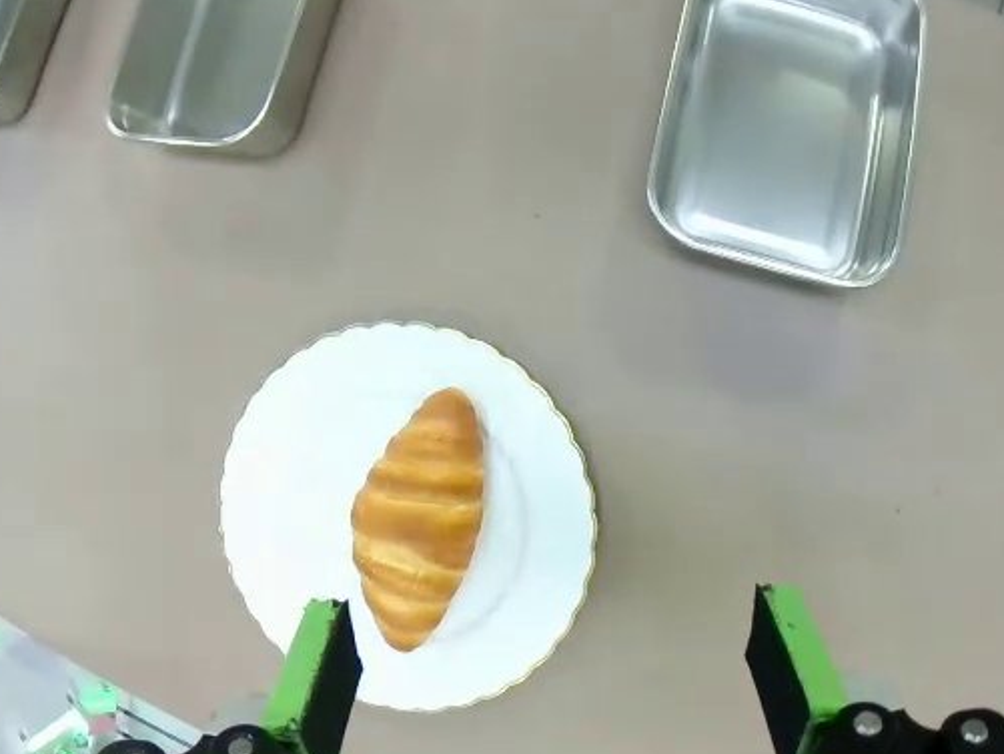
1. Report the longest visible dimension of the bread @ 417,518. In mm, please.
127mm, roughly.
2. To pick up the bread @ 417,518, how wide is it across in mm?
roughly 65mm
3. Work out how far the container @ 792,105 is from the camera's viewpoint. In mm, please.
363mm.
